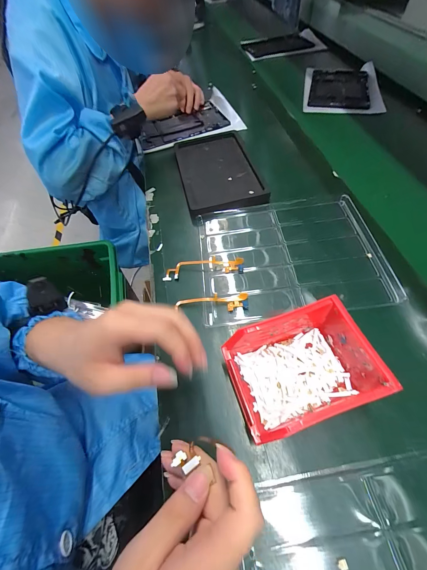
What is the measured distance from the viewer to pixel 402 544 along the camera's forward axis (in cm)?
21.4

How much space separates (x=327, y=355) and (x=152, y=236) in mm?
345

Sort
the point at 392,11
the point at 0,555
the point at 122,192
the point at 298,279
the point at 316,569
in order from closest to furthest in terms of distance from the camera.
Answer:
the point at 0,555
the point at 316,569
the point at 298,279
the point at 122,192
the point at 392,11

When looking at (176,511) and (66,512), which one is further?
(66,512)

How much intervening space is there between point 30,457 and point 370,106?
97.5 cm

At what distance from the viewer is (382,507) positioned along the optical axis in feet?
0.749

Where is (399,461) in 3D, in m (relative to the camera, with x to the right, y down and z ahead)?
(0.187, 0.177, 0.246)

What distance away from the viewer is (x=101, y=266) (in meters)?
0.718

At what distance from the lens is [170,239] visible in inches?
17.59

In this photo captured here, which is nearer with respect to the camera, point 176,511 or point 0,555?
point 176,511

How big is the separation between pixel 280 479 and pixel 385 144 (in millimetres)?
872

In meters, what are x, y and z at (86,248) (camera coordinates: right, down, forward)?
(-0.344, -0.100, 0.662)

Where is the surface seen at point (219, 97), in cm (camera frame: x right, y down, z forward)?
(1.8, -54.7, 71.6)

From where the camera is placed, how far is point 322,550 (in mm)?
220

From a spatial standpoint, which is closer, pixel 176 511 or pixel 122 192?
pixel 176 511

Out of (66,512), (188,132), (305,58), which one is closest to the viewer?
(66,512)

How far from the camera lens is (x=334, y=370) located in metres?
0.291

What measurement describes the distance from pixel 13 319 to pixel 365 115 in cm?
90.6

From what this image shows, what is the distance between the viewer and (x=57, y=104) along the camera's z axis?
49.2 cm

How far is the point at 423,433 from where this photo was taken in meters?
0.259

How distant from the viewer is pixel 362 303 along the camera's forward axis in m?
0.336

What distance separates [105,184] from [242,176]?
0.305 meters

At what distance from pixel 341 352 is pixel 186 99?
0.744m
